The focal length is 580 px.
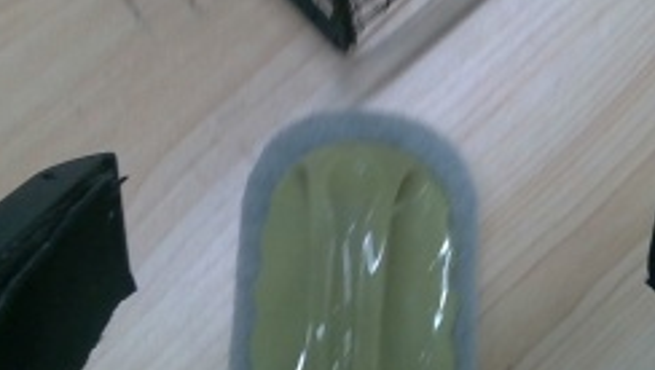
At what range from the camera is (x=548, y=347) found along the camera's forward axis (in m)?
0.202

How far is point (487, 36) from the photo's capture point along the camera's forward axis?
0.219 meters

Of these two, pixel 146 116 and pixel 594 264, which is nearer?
pixel 594 264

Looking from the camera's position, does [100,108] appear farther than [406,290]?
Yes

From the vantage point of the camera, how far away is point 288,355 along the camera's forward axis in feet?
0.622

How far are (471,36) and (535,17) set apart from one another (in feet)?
0.083

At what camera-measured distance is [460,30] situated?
0.724 ft

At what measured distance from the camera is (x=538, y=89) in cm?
21.4

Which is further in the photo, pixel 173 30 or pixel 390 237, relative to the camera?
pixel 173 30

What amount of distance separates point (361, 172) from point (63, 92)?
130 mm

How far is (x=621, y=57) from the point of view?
0.213 meters

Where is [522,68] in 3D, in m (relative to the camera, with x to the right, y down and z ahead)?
(0.073, -0.044, 0.216)

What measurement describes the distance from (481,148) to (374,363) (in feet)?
0.280

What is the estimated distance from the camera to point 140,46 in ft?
0.763

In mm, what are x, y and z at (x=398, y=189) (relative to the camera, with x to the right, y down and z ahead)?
(23, 1, 191)

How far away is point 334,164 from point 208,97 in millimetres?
65

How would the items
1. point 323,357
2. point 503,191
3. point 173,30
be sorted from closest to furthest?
point 323,357
point 503,191
point 173,30

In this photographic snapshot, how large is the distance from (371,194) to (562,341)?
0.274 ft

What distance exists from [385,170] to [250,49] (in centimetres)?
7.8

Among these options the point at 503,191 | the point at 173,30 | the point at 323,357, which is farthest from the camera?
the point at 173,30

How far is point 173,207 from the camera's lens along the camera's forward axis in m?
0.222

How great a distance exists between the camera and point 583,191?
0.681 feet

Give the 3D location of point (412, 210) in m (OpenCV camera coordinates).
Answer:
(0.028, 0.008, 0.194)
